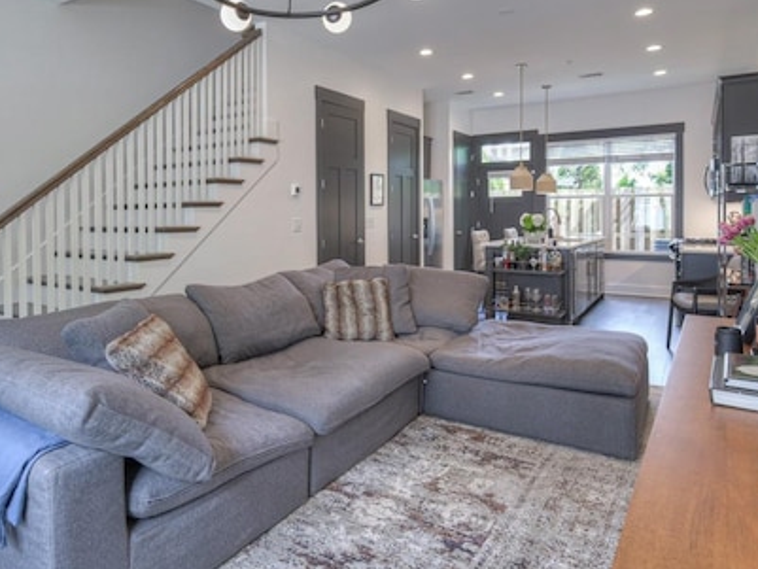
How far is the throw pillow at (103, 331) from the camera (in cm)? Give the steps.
Edge pixels: (127, 300), (79, 362)
Physical span: about 31.9 cm
Apparent span = sqrt((127 - 79)^2 + (362 - 300)^2) = 78 px
Focal length: about 560 px
Depth = focal length * physical span / apparent span = 560 * 31.9 / 78 = 229.0 cm
